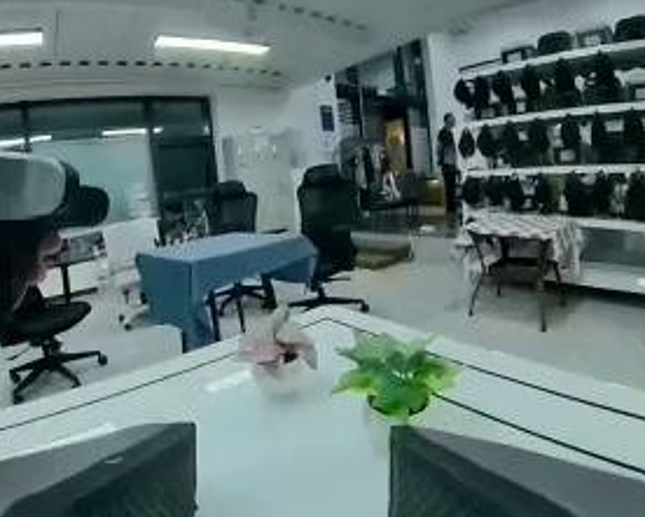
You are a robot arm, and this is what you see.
### Work out how far the surface at <337, 464> is from the surface at <519, 309>.
Somewhere around 8.7 feet.

### Work out how far the surface at <22, 410> is from the surface at <255, 45>.
Somewhere around 12.6 feet.

### Work out how far the surface at <122, 260> is from the surface at <326, 94>.
Somewhere around 13.8 feet.

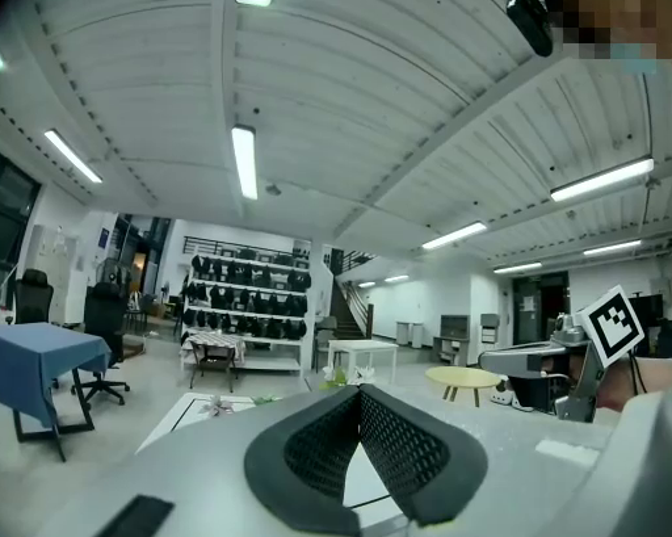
### Work out how far the surface at <463, 118> is from the surface at <374, 154>.
Somewhere around 3.3 feet.

### Work out how far the surface at <345, 189> is from the surface at <372, 296>.
Somewhere around 12.2 feet.

### Work out how far the surface at <427, 267> is from the surface at <280, 309>.
Somewhere around 14.1 feet.

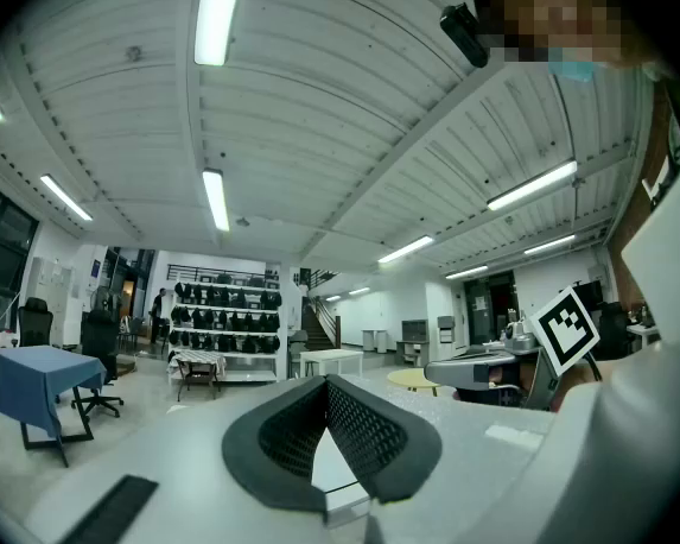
### Work out how far the surface at <424, 352> is from the surface at <288, 251>.
Somewhere around 14.2 feet.

### Work out how far the surface at <249, 371> is from the surface at <377, 318>.
Somewhere around 13.7 feet.

### Work out how far the surface at <351, 365> is from the surface at <357, 240>.
Somewhere around 10.4 feet.

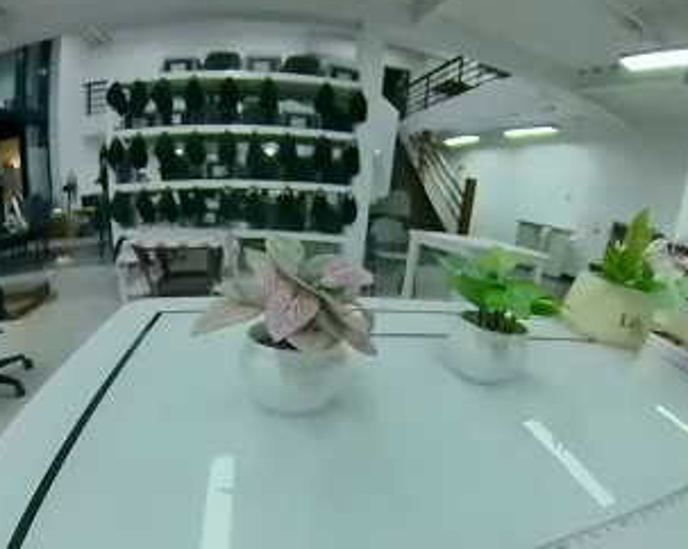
### Work out how far the surface at <362, 216> is from the surface at <96, 389>.
Somewhere around 10.9 feet.

### Work out how far the surface at <219, 205> is from the surface at <155, 386>.
Somewhere around 9.2 feet.

### Work out how far the surface at <312, 525> is from the surface at <130, 139>.
Somewhere around 10.2 feet.

